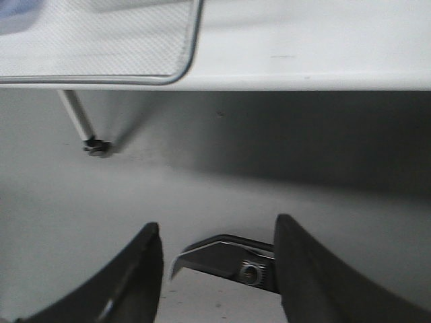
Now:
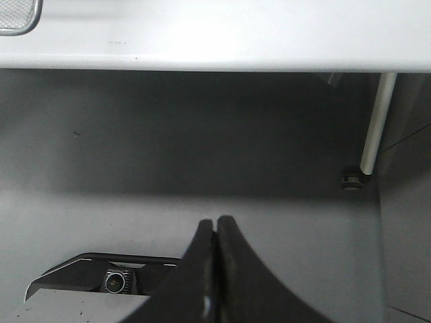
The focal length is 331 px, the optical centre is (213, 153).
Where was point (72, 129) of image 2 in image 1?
[216, 110]
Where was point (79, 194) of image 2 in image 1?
[220, 176]
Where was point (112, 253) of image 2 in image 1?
[249, 239]
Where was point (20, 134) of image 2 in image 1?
[171, 113]
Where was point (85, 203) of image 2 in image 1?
[225, 185]
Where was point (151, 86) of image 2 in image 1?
hidden
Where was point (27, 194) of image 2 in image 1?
[176, 170]
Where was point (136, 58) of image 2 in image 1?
[306, 78]
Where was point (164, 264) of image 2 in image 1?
hidden
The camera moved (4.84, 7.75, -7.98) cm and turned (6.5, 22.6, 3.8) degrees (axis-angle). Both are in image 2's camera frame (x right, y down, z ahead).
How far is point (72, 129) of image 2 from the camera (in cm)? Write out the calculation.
Same point in image 1: (216, 110)
Lens distortion: small
With the camera's turn undone = (216, 110) rotated by (-6.5, -22.6, -3.8) degrees = (77, 151)
Shift in y = 151 - 129 = 22 px
Pixels from centre = 151 - 153 = -2 px
Depth = (focal length × move down - pixels from centre × move ahead) / shift = (331 × 7.75 - (-2) × (-7.98)) / 22 = (2565.25 - 15.96) / 22 = 2549.29 / 22 = 115.9 cm
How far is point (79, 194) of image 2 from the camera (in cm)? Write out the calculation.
Same point in image 1: (220, 176)
Lens distortion: small
With the camera's turn undone = (220, 176) rotated by (-6.5, -22.6, -3.8) degrees = (85, 222)
Shift in y = 222 - 194 = 28 px
Pixels from centre = 222 - 153 = 69 px
Depth = (focal length × move down - pixels from centre × move ahead) / shift = (331 × 7.75 - 69 × (-7.98)) / 28 = (2565.25 - (-550.62)) / 28 = 3115.87 / 28 = 111.3 cm
